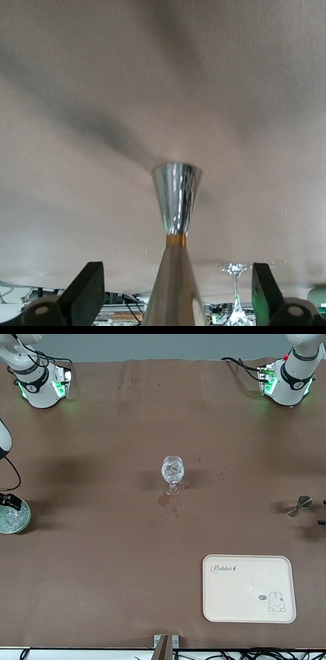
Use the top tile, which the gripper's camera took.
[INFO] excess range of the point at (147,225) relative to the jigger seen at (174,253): 6.3in.
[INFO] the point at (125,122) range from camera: 7.3in.
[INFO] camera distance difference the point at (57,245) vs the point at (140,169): 9.3in.
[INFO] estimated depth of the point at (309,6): 4.4in.
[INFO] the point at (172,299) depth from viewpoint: 7.3in.
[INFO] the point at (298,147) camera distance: 8.0in.
